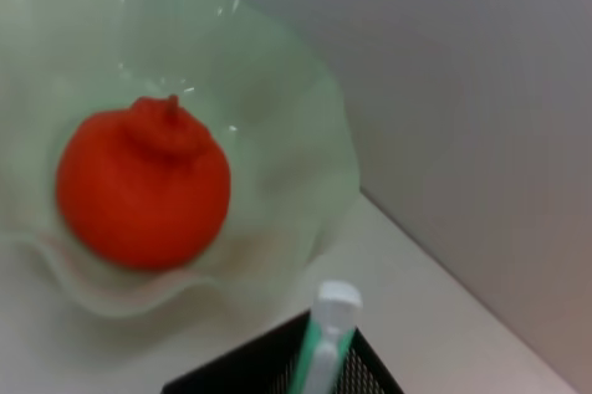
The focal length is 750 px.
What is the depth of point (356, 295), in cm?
24.8
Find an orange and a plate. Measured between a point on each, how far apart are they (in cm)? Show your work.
Orange: pixel (143, 185), depth ≈ 34.3 cm
Plate: pixel (317, 134), depth ≈ 39.9 cm
Offset across the image ≈ 8.9 cm
Depth offset = 39.9 − 34.3 = 5.6 cm
Straight-line distance = √(offset across the image² + depth offset²) = √(8.9² + 5.6²) = 10.5 cm
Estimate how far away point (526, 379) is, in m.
0.392
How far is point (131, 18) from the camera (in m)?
0.438
